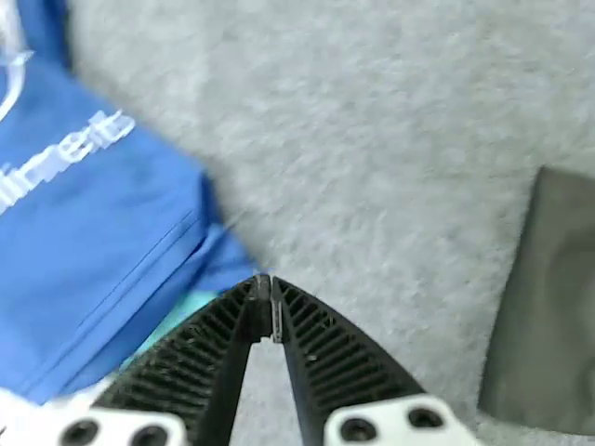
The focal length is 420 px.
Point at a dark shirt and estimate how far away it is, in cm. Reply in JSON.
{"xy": [553, 297], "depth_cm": 27.5}
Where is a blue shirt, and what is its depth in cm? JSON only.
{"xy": [85, 214], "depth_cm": 21.7}
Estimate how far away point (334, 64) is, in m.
0.264
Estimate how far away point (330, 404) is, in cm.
8.1
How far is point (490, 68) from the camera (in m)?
0.264
